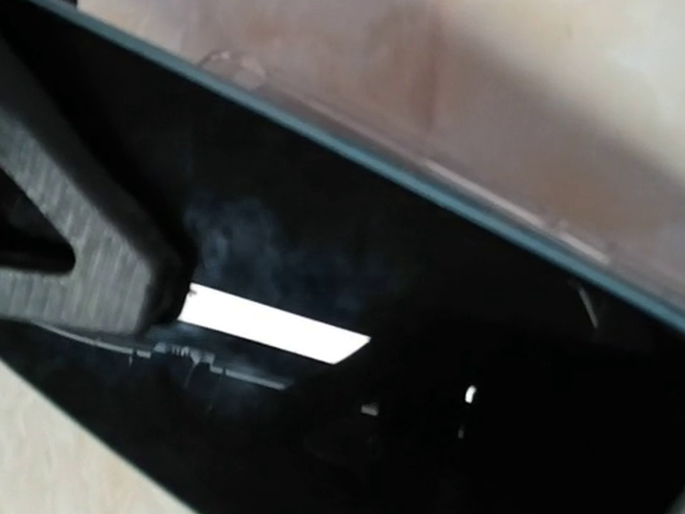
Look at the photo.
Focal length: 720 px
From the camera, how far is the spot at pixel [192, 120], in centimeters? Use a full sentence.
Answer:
In camera coordinates, the spot at pixel [192, 120] has a depth of 10.9 centimeters.
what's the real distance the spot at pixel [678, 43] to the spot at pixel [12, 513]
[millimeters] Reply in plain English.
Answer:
Straight-line distance, the spot at pixel [678, 43] to the spot at pixel [12, 513]: 293 millimeters.
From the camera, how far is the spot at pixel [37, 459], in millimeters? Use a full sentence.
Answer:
The distance between the lens and the spot at pixel [37, 459] is 260 millimeters.
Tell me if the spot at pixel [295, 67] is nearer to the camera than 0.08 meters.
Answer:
no
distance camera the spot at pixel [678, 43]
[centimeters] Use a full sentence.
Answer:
The spot at pixel [678, 43] sits 10.5 centimeters from the camera.
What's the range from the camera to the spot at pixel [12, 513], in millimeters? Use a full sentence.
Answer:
The spot at pixel [12, 513] sits 276 millimeters from the camera.
